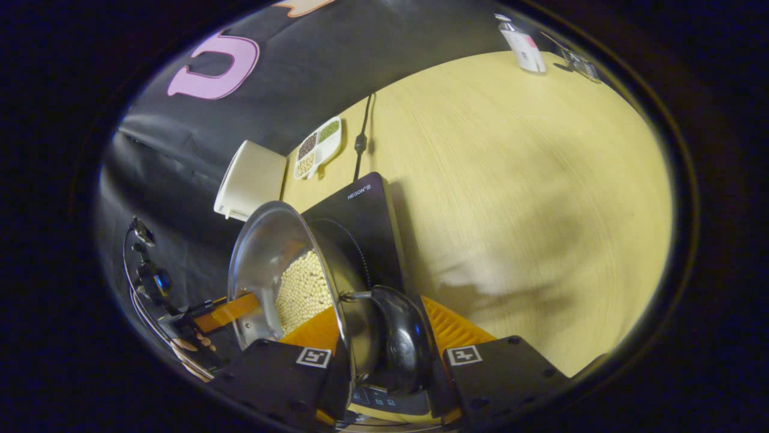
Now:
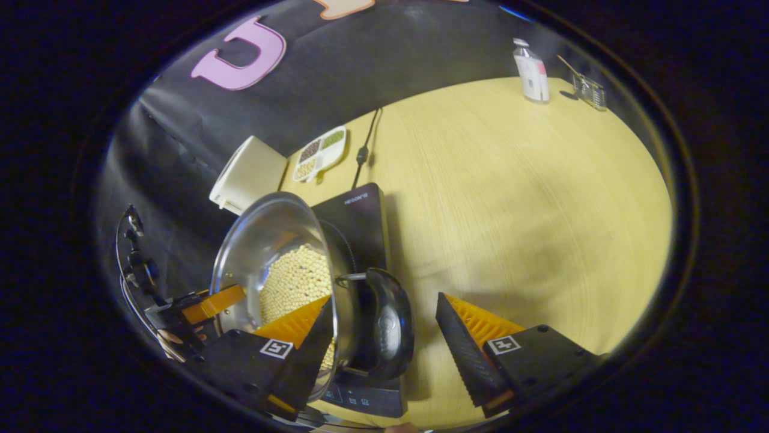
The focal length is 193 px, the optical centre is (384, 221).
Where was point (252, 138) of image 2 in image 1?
[246, 142]
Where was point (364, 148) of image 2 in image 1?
[361, 135]
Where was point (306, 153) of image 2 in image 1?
[303, 149]
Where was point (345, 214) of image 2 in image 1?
[351, 208]
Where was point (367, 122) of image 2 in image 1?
[361, 109]
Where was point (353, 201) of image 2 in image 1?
[356, 194]
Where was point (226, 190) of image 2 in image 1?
[228, 199]
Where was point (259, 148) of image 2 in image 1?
[255, 151]
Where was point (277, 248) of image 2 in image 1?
[285, 257]
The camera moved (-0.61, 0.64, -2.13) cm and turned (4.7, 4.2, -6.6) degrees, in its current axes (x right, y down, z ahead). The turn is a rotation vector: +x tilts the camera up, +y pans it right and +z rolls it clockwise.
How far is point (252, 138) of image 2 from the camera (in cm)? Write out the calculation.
Match in image 1: (246, 142)
Lens distortion: too large to triangulate
Estimated depth ≈ 40.8 cm
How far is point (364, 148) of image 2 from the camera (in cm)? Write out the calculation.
Match in image 1: (361, 135)
Lens distortion: too large to triangulate
Estimated depth ≈ 33.6 cm
